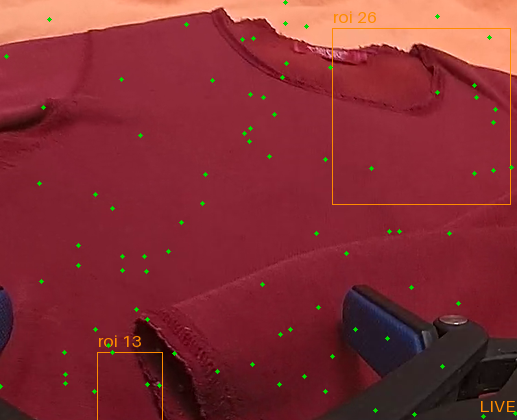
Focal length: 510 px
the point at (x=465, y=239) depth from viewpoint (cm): 22.0
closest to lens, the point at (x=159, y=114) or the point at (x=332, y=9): point at (x=159, y=114)
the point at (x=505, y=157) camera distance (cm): 29.9
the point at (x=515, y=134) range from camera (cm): 32.2
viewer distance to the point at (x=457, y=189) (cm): 26.3
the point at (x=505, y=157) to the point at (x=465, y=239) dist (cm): 11.0
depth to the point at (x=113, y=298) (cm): 17.3
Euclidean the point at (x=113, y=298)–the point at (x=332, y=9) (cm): 40.9
